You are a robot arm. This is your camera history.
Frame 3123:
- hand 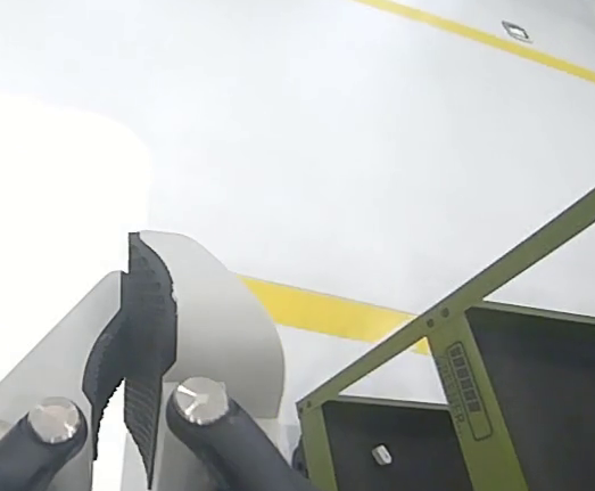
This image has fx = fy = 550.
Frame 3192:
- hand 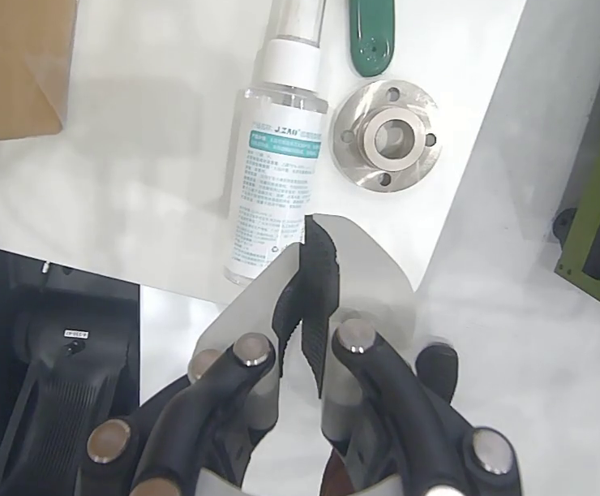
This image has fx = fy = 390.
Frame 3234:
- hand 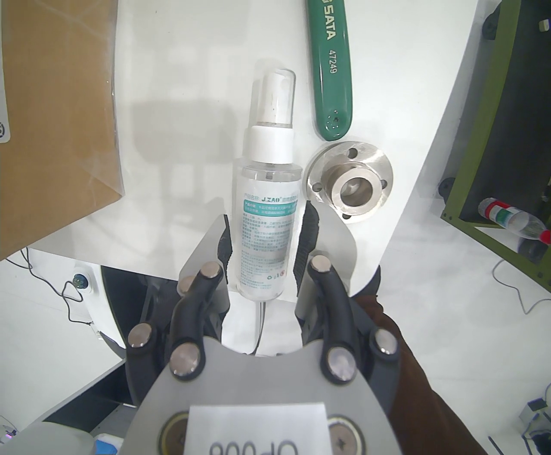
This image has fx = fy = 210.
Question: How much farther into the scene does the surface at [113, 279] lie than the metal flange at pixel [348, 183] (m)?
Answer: 0.46 metres

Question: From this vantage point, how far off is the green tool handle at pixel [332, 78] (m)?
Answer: 0.11 metres

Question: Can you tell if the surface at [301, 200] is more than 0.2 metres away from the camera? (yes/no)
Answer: no

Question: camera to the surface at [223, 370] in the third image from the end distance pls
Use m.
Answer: 0.10 metres

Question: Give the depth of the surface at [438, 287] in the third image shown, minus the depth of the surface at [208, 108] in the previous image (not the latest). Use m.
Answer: 0.66 metres

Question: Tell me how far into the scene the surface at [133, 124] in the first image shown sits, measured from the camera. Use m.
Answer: 1.32 metres

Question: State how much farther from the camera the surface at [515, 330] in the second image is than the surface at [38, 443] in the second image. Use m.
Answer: 0.27 metres

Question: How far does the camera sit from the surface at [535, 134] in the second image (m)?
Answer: 0.76 metres

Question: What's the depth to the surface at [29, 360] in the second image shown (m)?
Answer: 0.66 metres

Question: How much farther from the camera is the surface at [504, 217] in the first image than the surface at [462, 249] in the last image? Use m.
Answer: 0.99 metres

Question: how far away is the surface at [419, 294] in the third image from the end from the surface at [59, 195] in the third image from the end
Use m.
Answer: 1.16 metres

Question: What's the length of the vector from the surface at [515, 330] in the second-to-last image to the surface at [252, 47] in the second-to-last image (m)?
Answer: 0.92 metres

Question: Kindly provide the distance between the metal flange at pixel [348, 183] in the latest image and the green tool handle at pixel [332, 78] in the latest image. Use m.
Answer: 0.06 metres

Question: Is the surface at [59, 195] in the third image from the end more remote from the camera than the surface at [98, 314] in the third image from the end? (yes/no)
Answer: yes

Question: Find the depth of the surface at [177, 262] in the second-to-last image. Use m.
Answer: 0.23 metres

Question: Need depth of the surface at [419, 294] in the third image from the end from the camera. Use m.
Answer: 1.42 metres

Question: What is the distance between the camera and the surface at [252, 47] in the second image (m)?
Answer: 0.19 metres

